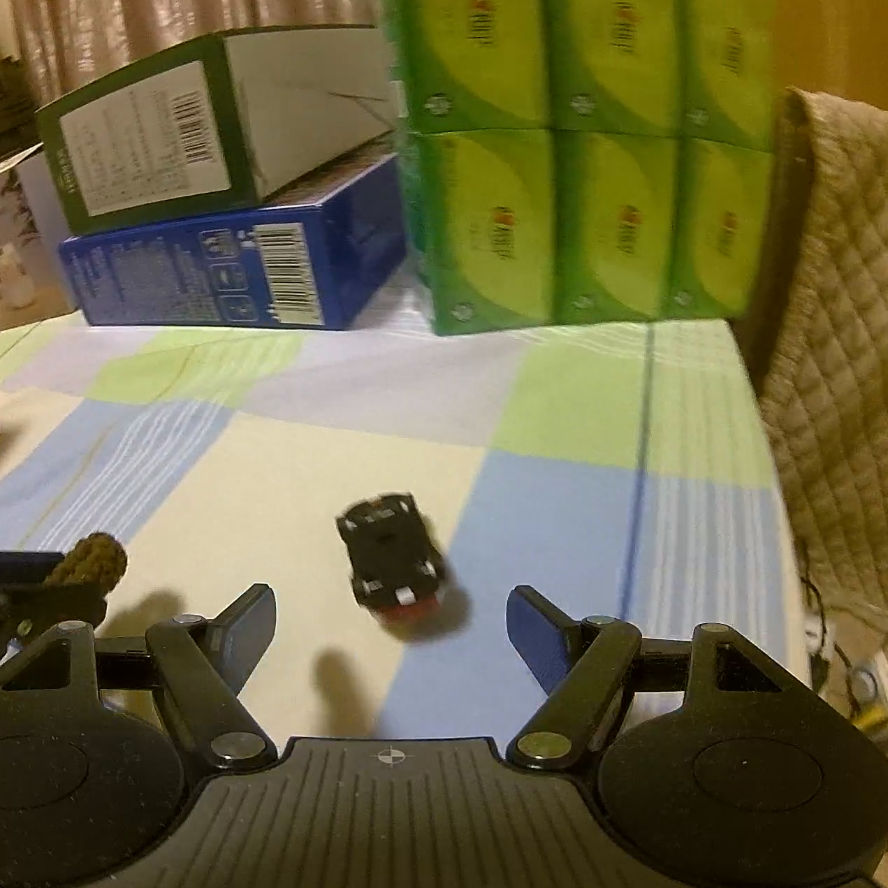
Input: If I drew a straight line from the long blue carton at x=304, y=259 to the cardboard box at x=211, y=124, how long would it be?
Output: 11.2 cm
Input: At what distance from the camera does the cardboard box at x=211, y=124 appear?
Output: 25.8 cm
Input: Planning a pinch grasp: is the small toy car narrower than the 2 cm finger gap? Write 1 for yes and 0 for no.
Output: 0
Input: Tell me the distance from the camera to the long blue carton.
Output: 31.1 cm
